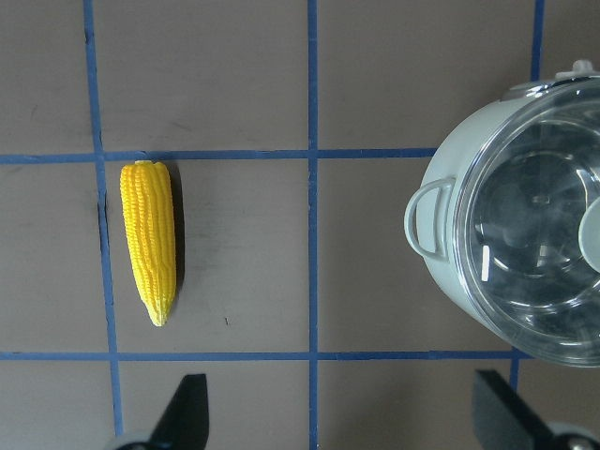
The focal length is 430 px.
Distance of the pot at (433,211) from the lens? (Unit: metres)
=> approximately 0.401 metres
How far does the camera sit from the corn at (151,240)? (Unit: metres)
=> approximately 0.455 metres
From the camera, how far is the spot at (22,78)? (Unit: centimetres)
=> approximately 47.7 centimetres
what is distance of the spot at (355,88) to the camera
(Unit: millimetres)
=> approximately 474 millimetres
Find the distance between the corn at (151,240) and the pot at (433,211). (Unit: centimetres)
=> approximately 28.7 centimetres
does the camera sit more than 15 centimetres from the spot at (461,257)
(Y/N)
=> Y
